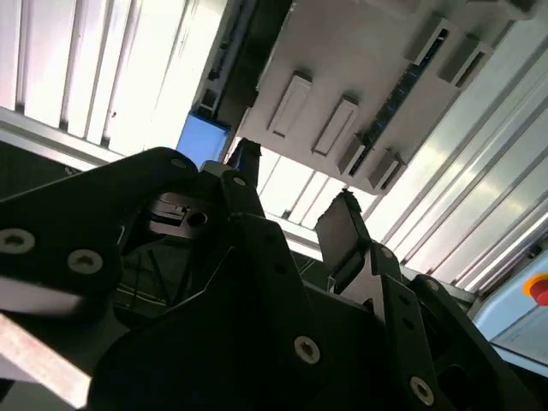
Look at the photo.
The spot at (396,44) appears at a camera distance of 10.8 inches.
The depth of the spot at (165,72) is 11.6 inches.
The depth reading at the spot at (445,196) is 14.1 inches.
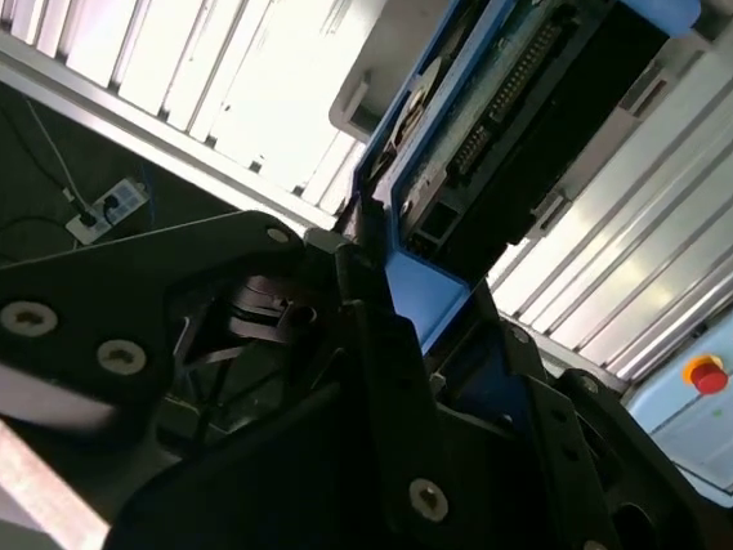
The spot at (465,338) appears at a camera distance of 5.1 inches.
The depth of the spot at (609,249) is 17.7 inches.
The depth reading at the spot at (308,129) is 15.9 inches.
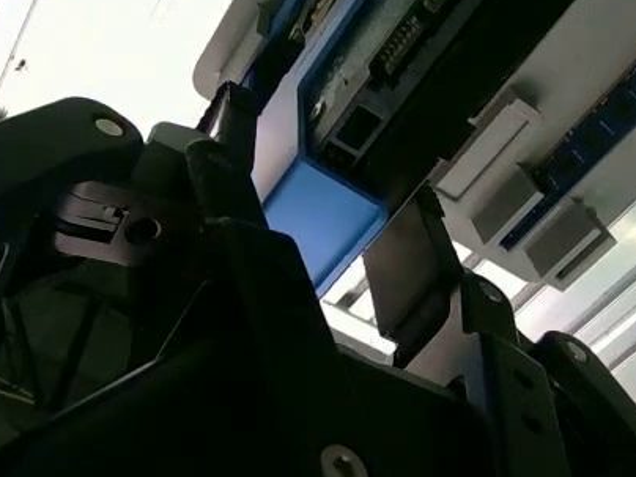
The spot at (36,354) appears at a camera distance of 47.8 inches.
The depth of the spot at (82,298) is 51.4 inches.
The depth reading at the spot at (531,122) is 10.5 inches.
